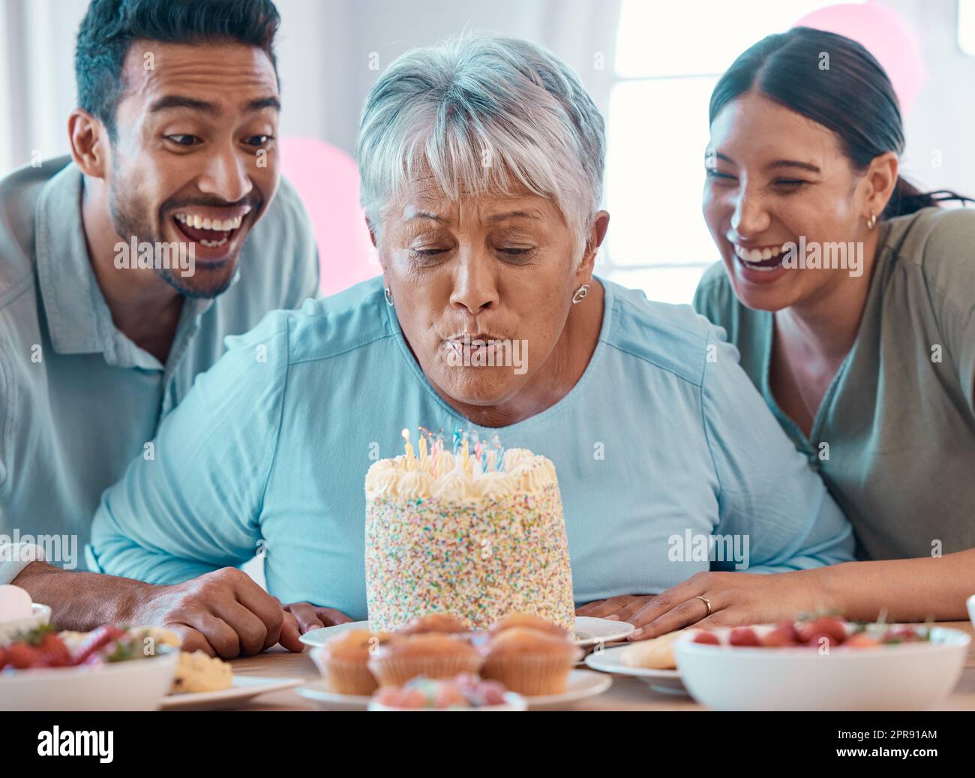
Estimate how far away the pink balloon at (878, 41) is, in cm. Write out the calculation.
Opposite edges: (802, 17), (911, 108)
Actual size ≈ 32.0 cm
Size in the image = √((911 − 802)² + (108 − 17)²) = 142 px
Focal length ≈ 1100 px
Depth = focal length × actual size / size in the image = 1100 × 32.0 / 142 = 247.9 cm
